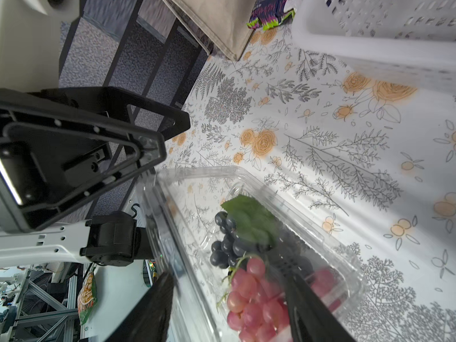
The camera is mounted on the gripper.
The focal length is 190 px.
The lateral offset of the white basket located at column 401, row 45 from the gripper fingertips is 11.1cm right.
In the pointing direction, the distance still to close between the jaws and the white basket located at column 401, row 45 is 8.2cm.
